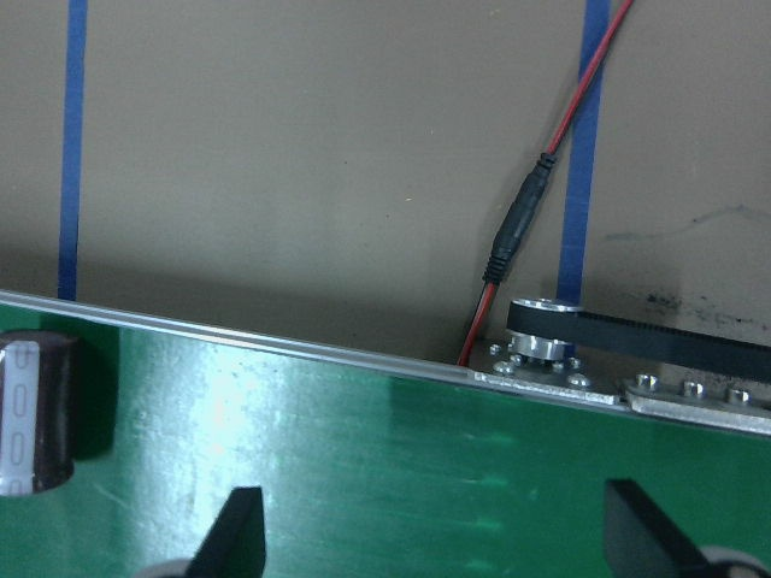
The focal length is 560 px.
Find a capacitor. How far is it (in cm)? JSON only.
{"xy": [30, 416], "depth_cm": 19.5}
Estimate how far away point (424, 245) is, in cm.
25.1
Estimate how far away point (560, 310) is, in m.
0.20
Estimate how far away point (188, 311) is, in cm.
27.0
